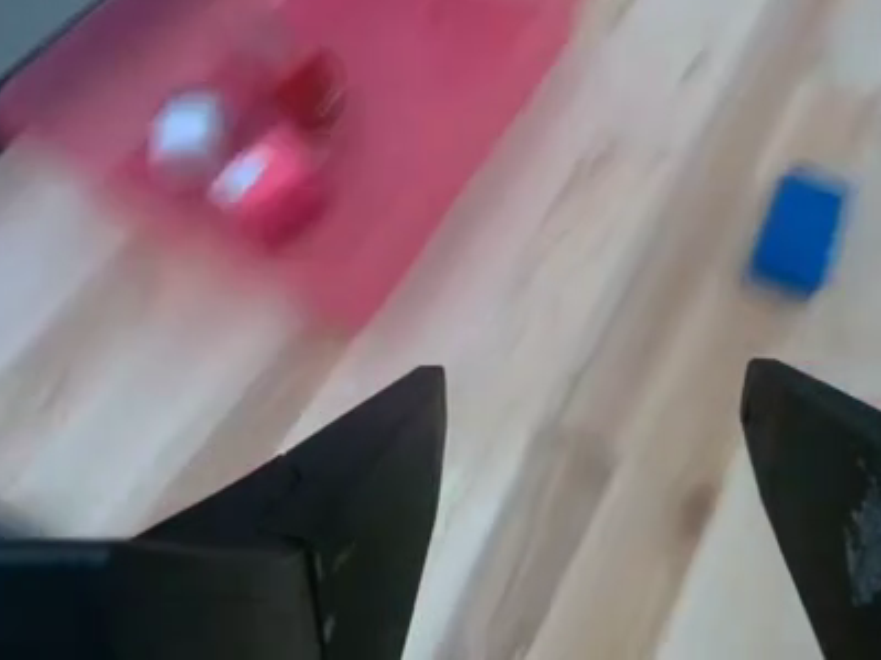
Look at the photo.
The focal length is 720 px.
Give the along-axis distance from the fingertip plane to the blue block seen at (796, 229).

Ignoring sideways offset, the blue block seen at (796, 229) is ahead of the fingertips along the gripper's axis by 244 millimetres.

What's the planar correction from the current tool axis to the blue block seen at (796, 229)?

To center the blue block seen at (796, 229) on the tool axis, the gripper moves 117 millimetres right and 46 millimetres down.

